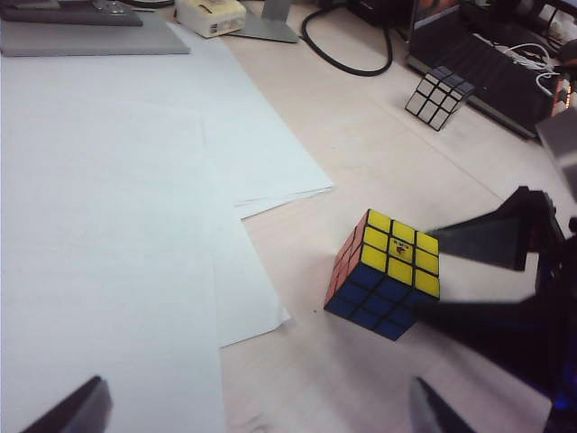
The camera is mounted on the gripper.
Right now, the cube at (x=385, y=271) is 169 millimeters from the gripper tips.
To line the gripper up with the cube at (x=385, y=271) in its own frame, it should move 63 millimeters right and 71 millimeters down.
